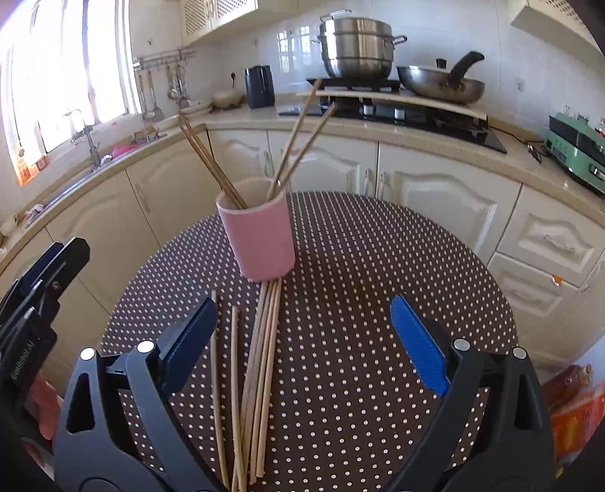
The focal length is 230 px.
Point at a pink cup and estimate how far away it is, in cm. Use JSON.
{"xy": [261, 238], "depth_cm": 25.8}
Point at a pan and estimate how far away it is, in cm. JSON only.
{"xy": [439, 83], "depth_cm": 48.3}
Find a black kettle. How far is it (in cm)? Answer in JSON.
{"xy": [259, 87], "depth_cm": 98.3}
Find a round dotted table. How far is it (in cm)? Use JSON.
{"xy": [378, 265], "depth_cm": 30.4}
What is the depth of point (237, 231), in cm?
25.1
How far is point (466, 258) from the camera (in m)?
0.29
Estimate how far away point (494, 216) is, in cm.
46.1
